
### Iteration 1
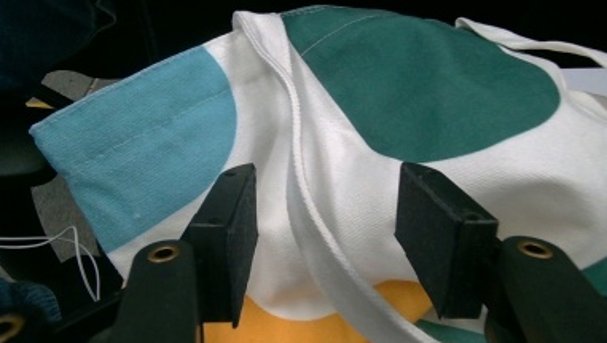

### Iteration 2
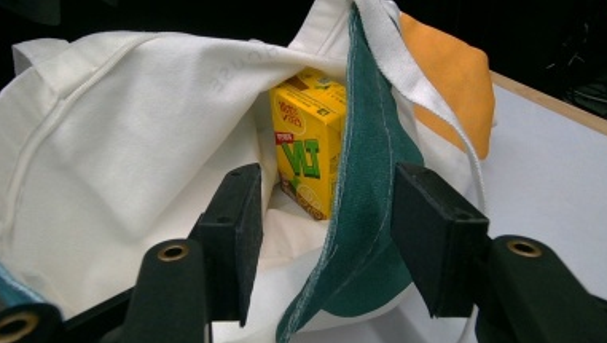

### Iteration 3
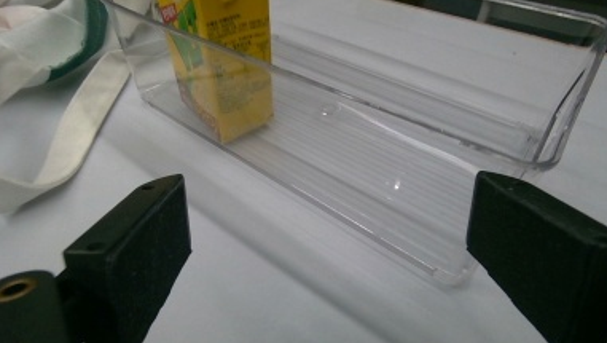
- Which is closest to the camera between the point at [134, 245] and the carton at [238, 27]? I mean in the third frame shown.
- the point at [134, 245]
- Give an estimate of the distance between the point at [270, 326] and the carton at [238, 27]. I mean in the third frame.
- 147 millimetres
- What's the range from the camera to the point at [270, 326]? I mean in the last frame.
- 148 millimetres
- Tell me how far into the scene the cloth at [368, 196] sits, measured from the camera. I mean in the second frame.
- 118 millimetres
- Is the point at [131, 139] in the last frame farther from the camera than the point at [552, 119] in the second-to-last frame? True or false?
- false
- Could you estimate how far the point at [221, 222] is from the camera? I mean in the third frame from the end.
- 73 millimetres
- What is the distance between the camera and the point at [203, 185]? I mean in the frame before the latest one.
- 254 millimetres
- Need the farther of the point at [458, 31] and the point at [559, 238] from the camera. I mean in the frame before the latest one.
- the point at [458, 31]
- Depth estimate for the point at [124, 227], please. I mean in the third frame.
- 67 millimetres
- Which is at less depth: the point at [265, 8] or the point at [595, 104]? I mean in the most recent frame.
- the point at [265, 8]
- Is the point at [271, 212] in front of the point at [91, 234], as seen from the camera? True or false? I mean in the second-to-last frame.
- false
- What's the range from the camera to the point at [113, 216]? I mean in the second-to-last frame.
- 215 millimetres
